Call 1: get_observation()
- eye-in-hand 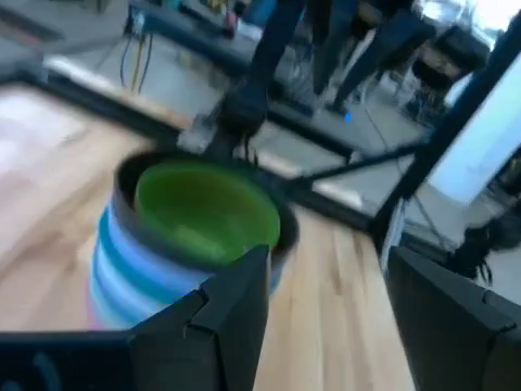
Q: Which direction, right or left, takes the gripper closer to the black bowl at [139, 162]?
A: left
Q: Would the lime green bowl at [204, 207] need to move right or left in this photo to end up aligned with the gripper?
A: right
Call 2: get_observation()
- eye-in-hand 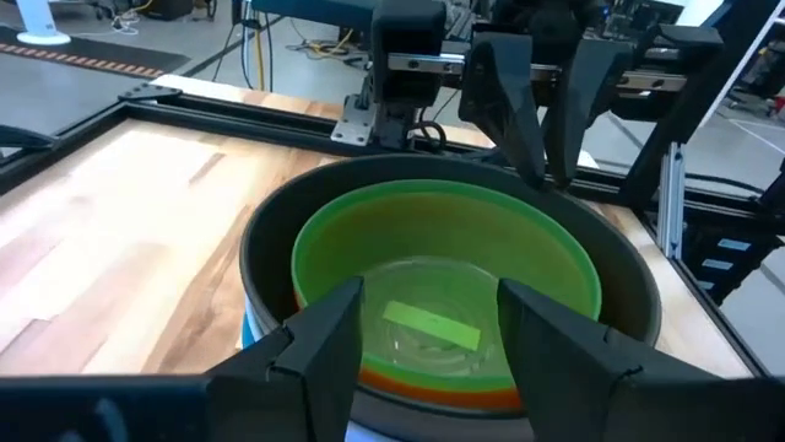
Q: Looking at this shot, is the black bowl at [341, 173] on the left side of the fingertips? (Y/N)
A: Y
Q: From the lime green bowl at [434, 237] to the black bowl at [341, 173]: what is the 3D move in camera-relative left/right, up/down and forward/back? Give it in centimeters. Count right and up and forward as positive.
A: -4.6, 3.1, -0.8
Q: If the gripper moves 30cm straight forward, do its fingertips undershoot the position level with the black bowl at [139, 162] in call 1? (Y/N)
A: N
